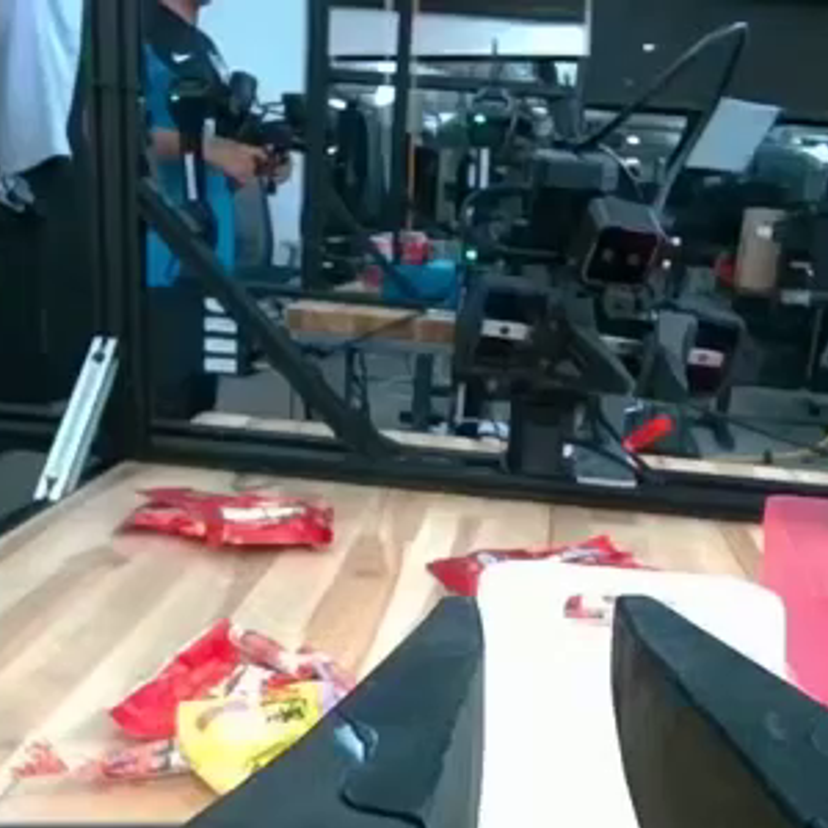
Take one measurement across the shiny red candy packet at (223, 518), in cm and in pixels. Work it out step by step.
Real size ~ 14.4 cm
Opposite edges: (137, 513), (332, 526)
Size in the image = sqrt((332 - 137)**2 + (526 - 513)**2) = 195 px
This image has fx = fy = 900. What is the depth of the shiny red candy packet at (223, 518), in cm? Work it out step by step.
Depth = focal length * real size / size in the image = 900 * 14.4 / 195 = 66.5 cm
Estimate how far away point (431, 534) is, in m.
0.679
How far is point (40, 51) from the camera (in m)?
2.641
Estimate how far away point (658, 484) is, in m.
0.790
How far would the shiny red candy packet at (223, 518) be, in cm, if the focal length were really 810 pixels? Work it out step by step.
Depth = focal length * real size / size in the image = 810 * 14.4 / 195 = 59.8 cm
